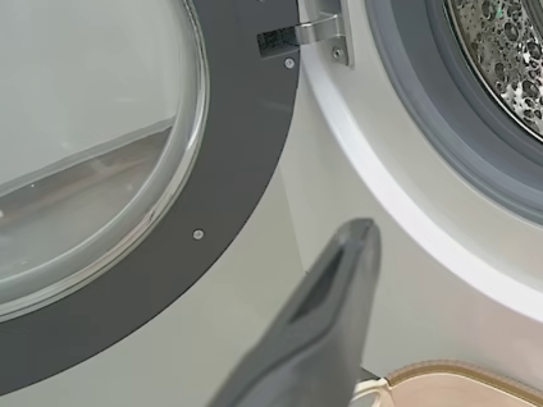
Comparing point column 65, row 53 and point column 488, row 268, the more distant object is point column 488, row 268.
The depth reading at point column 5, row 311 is 426 mm.
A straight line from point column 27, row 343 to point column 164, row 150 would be 140 mm long.
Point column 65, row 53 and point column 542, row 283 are 336 mm apart.
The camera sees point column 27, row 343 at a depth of 438 mm.
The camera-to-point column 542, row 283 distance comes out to 430 mm.
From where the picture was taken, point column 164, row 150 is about 427 mm away.
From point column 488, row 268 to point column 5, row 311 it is 311 mm.
